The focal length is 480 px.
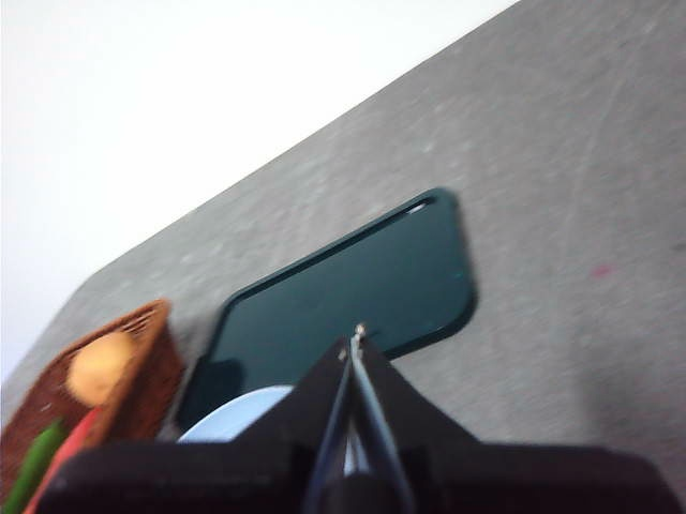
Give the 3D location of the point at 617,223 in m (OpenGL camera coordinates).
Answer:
(0.152, 0.018, -0.277)

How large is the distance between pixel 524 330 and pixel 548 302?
0.02 metres

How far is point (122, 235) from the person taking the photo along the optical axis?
956 mm

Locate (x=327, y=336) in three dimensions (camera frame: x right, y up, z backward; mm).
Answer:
(-18, -60, -353)

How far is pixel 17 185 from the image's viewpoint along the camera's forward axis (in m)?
0.90

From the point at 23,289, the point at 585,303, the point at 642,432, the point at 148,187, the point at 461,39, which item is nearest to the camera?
the point at 642,432

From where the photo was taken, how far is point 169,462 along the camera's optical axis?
5.5 centimetres

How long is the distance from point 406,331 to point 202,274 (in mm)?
392

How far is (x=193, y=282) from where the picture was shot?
62.5 centimetres

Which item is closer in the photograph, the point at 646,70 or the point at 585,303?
the point at 585,303

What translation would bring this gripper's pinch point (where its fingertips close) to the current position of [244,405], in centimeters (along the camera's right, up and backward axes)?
(-5.7, -4.9, -13.1)

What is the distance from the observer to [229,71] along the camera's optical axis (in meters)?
0.74

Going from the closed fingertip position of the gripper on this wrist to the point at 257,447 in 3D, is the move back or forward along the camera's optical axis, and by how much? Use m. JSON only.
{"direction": "back", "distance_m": 0.065}

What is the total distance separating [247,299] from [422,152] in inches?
9.06

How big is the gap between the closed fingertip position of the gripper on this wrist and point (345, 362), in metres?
0.01

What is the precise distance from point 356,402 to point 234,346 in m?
0.33

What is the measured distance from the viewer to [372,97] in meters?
0.73

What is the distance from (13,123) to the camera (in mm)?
825

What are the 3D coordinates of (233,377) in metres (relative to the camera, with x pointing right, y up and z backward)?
(-0.095, -0.098, -0.389)

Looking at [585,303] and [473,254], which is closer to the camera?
[585,303]

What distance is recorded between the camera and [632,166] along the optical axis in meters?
0.30

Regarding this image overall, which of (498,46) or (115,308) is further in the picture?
(115,308)

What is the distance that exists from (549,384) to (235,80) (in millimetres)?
673

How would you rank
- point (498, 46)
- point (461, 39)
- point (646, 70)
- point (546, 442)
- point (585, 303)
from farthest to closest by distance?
point (461, 39) > point (498, 46) > point (646, 70) > point (585, 303) > point (546, 442)

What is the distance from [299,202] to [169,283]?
229 millimetres

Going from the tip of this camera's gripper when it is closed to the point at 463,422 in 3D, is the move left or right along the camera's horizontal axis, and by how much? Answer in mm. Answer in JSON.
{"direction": "right", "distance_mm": 56}

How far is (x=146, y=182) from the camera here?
0.88 m
